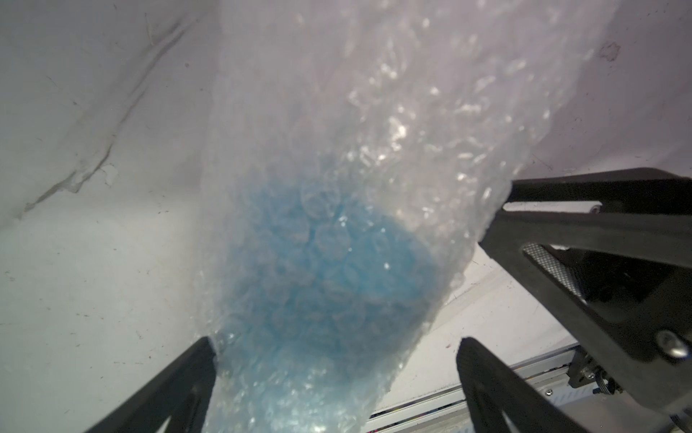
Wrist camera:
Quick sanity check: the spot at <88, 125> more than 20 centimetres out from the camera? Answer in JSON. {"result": false}
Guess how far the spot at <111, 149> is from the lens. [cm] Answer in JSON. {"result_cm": 11.8}
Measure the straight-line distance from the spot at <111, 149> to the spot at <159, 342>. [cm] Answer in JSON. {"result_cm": 12.4}
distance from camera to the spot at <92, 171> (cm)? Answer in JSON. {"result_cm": 12.0}
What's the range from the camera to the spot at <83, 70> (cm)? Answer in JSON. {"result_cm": 10.5}
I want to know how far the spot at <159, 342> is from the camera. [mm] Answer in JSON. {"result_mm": 167}
